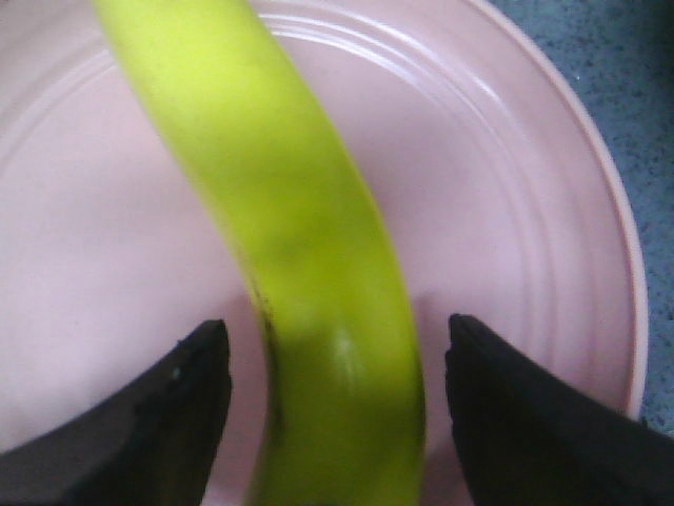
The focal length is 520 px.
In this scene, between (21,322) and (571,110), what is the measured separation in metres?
0.159

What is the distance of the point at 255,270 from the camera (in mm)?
127

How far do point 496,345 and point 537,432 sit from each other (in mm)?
28

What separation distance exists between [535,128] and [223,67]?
8.9cm

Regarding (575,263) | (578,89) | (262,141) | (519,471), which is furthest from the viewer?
(578,89)

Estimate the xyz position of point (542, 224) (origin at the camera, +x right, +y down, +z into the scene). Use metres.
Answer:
(0.059, -0.002, 0.149)

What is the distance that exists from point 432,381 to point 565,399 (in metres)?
0.068

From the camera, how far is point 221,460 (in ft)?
0.448

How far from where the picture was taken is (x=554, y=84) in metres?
0.146

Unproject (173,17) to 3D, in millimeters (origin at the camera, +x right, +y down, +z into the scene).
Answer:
(-38, -49, 120)

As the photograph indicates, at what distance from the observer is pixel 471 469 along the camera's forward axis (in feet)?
0.337

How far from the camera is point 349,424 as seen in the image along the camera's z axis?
118 mm

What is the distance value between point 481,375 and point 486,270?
0.201 feet

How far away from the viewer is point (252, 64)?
4.88 inches

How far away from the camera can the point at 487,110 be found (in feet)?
0.515

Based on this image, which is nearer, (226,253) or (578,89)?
(226,253)

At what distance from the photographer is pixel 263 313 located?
0.431 ft

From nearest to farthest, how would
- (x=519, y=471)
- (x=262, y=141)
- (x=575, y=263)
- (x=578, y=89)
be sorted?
(x=519, y=471) < (x=262, y=141) < (x=575, y=263) < (x=578, y=89)

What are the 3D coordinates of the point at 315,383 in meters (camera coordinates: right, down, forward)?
(-0.005, 0.035, 0.120)

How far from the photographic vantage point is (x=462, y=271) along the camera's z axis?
15.3 centimetres

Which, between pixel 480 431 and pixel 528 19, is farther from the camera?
pixel 528 19

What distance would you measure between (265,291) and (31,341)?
65 millimetres
